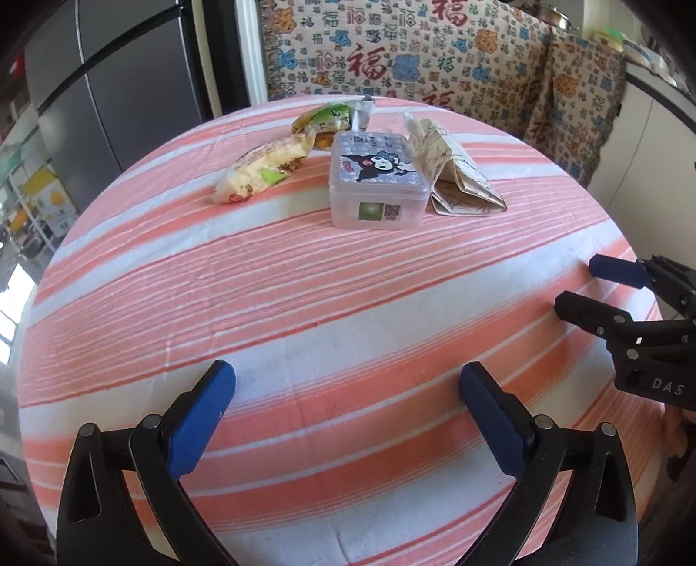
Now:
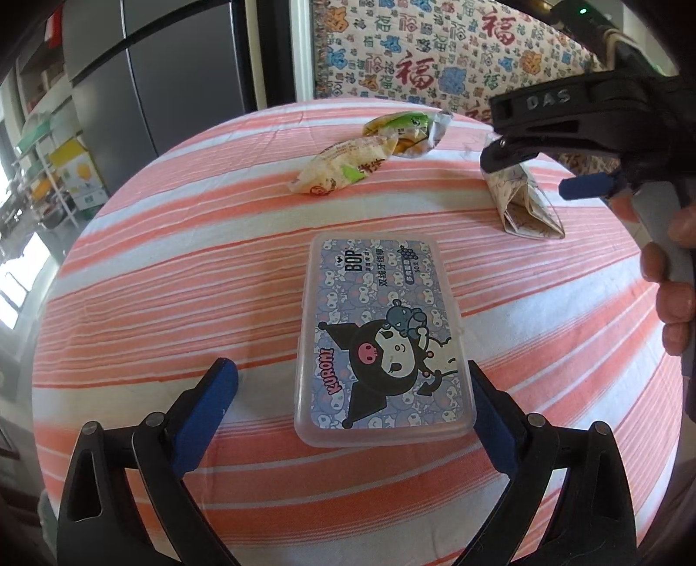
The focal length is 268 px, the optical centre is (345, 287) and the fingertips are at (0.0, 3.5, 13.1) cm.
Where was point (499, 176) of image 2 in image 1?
[423, 155]
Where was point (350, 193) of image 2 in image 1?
[270, 196]
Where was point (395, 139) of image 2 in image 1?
[313, 134]
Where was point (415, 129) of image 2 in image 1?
[336, 120]
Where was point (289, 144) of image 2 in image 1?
[223, 154]
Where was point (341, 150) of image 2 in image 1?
[258, 155]
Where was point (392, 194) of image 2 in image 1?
[313, 191]
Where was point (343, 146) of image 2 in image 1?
[260, 150]
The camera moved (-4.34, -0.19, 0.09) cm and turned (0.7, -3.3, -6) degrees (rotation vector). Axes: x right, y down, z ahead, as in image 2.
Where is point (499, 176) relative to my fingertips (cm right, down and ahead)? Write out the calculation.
Same point in image 1: (423, 155)
Lens distortion: too large to triangulate
Estimated depth ≈ 17.8 cm
Right of the camera ≈ 12.5 cm
Down from the camera ≈ -9.0 cm
Offset = (right, down, depth) - fingertips = (12.5, -9.0, 17.8) - (0.0, 3.5, 13.1) = (12.5, -12.5, 4.7) cm
Would closing now pinch that exact spot? no
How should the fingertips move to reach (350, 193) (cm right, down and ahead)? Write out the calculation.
Same point in image 1: (270, 196)
Lens distortion: too large to triangulate
Estimated depth ≈ 19.5 cm
Right of the camera ≈ 0.4 cm
Down from the camera ≈ -7.1 cm
Offset = (right, down, depth) - fingertips = (0.4, -7.1, 19.5) - (0.0, 3.5, 13.1) = (0.4, -10.6, 6.4) cm
Would closing now pinch that exact spot? no
